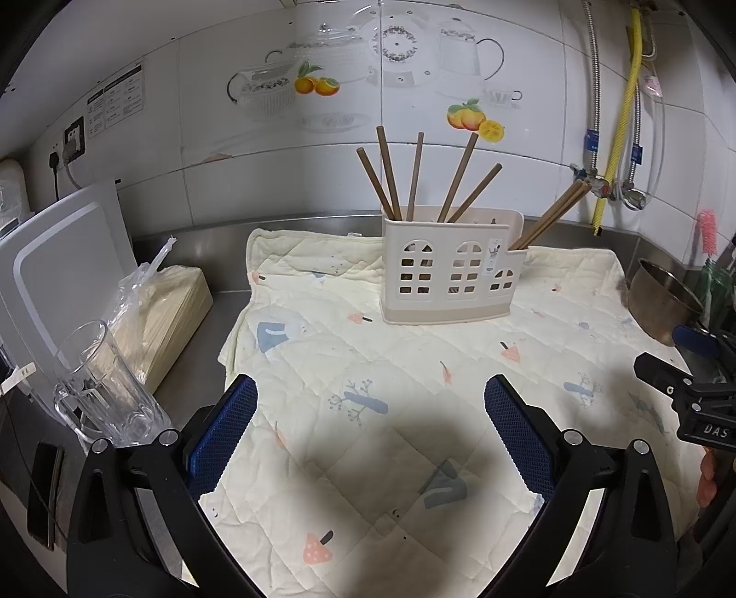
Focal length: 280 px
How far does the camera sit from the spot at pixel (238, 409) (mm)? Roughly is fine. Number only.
89
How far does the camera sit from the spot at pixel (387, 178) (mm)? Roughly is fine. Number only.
273
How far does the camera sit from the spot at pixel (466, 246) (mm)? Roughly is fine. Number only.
314
